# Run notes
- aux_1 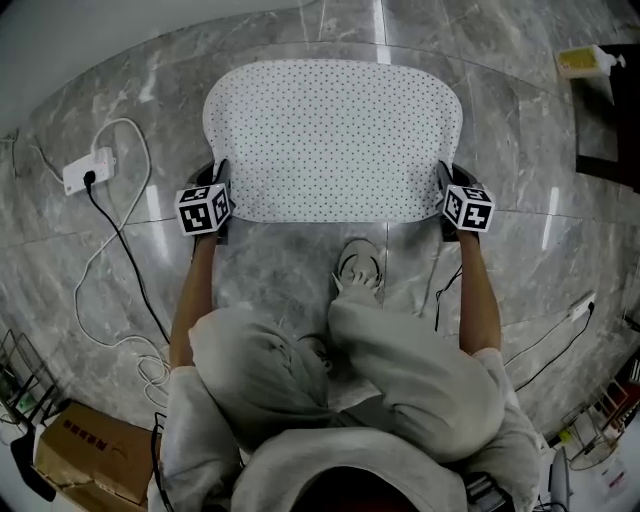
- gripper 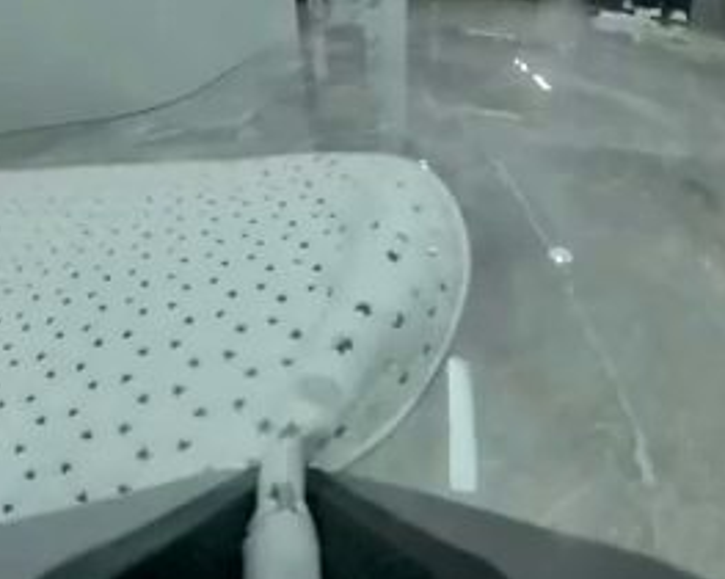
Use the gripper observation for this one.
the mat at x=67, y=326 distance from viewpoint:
12.5 cm
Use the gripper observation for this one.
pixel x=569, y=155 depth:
30.0 cm
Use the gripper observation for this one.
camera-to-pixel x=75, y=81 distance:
39.7 cm
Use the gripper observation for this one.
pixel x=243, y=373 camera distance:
12.0 cm
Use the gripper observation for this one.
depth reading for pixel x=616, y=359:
15.1 cm
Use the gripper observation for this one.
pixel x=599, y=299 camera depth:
17.8 cm
